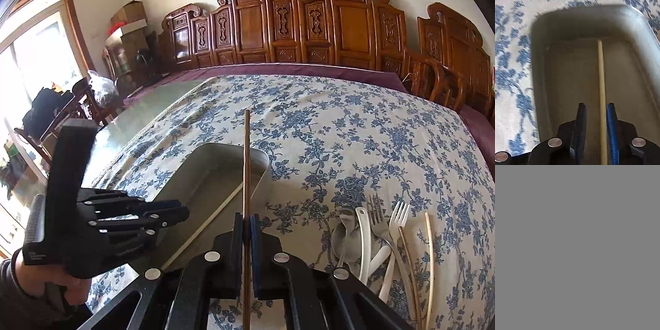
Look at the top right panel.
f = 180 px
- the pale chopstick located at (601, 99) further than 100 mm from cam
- Yes
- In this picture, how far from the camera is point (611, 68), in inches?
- It's roughly 8.0 in from the lens.
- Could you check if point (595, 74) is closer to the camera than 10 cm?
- No
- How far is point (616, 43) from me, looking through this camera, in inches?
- That's 8.7 in.
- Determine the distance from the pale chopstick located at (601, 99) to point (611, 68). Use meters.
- It comes to 0.043 m.
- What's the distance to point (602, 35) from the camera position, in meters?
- Around 0.220 m.
